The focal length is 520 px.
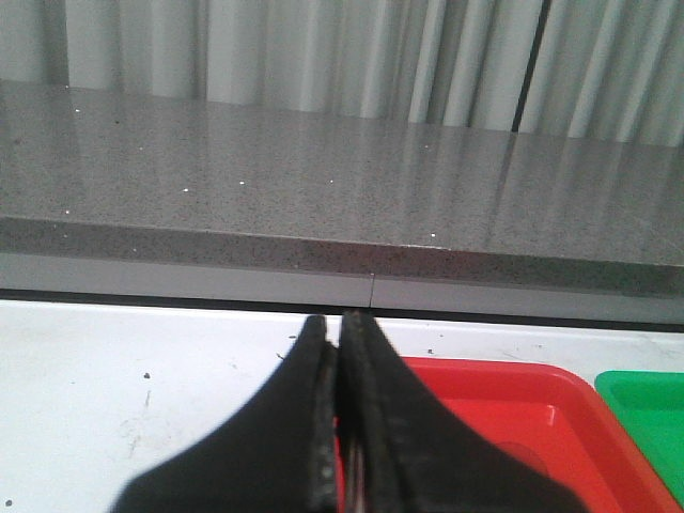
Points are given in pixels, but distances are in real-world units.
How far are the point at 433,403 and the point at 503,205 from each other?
0.680 m

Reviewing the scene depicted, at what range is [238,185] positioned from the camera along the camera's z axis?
68.5cm

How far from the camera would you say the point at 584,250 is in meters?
0.608

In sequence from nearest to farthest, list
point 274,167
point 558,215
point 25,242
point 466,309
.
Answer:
point 25,242 → point 466,309 → point 558,215 → point 274,167

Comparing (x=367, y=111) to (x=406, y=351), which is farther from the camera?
(x=367, y=111)

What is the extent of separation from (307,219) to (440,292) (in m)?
0.176

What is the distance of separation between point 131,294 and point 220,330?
4.42 inches

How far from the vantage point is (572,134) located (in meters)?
1.212

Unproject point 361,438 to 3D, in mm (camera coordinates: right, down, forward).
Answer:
(3, 33, 83)

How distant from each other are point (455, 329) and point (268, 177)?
0.323 meters

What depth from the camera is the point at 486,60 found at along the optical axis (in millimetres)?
1158

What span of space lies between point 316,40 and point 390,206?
0.558 m

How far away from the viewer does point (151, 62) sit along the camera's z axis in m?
1.099

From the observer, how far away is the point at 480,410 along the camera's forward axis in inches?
18.87

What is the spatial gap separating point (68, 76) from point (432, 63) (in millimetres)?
770

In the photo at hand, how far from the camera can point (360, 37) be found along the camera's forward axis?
1.106 m

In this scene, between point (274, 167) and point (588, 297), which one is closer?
point (588, 297)

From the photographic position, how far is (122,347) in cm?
51.0

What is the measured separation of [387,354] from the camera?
98mm

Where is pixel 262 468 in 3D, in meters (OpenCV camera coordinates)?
(-0.009, 0.028, 0.062)

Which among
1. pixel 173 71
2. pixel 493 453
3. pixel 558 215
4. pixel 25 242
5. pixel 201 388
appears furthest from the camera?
pixel 173 71

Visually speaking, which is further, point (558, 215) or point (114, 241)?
point (558, 215)

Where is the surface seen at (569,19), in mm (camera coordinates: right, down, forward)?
(477, -449, 1114)
